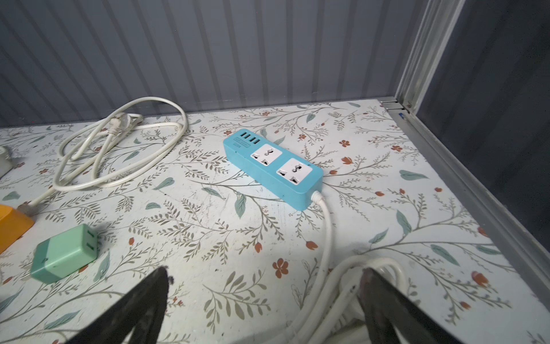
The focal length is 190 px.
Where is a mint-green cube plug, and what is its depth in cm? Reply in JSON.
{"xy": [64, 253], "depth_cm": 20.0}
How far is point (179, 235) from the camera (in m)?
0.233
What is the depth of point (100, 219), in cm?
26.1
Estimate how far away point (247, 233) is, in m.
0.226
